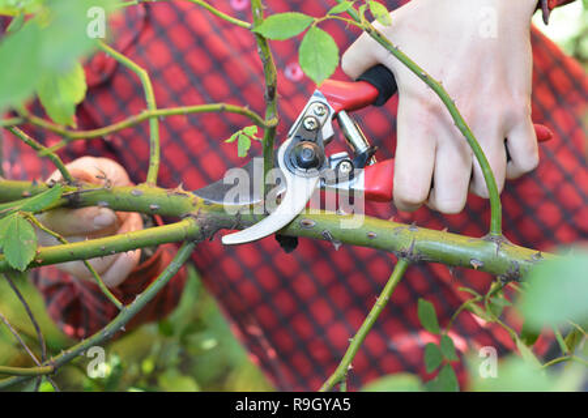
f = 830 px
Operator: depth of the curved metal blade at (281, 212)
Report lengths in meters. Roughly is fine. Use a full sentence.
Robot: The curved metal blade at (281, 212) sits 0.49 meters from the camera.
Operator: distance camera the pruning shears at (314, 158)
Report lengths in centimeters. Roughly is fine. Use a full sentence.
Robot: Looking through the camera, the pruning shears at (314, 158) is about 52 centimeters away.
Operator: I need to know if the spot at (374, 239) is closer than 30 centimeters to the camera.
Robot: No
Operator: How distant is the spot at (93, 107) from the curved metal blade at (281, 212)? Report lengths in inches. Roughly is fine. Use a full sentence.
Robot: A string stretched from the curved metal blade at (281, 212) to the spot at (93, 107) would measure 14 inches.
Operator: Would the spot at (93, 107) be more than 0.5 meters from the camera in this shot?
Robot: Yes
